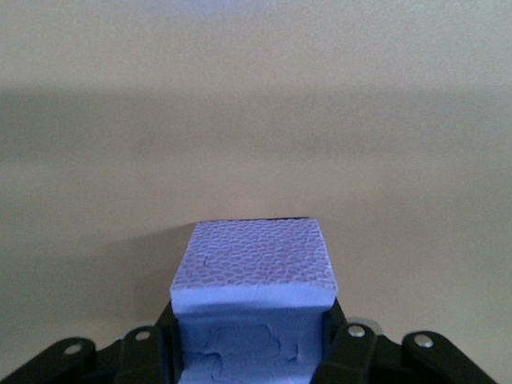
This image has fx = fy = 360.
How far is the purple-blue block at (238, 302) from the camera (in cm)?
12.2
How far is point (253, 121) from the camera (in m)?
0.163
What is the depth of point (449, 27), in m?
0.160
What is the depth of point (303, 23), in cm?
15.1
